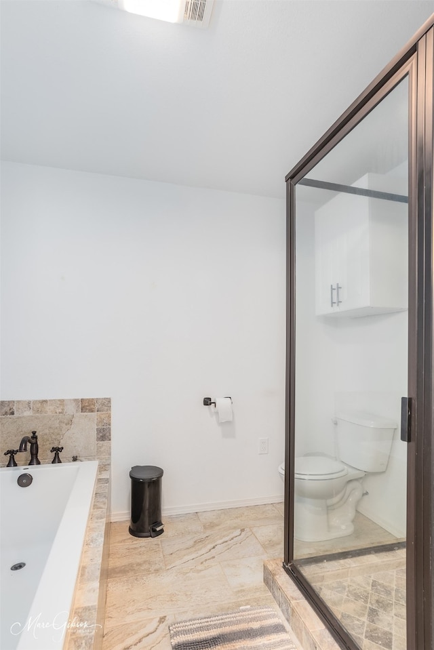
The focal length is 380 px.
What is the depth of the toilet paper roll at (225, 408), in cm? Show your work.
Edge pixels: (223, 397), (225, 423)
Real span ≈ 18.7 cm
Apparent span = √((225 − 223)² + (423 − 397)²) = 26 px
Depth = focal length × real span / apparent span = 380 × 18.7 / 26 = 273.3 cm
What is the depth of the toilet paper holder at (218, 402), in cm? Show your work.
Edge pixels: (202, 402), (232, 402)
Real span ≈ 21.8 cm
Apparent span = 232 − 202 = 30 px
Depth = focal length × real span / apparent span = 380 × 21.8 / 30 = 276.1 cm
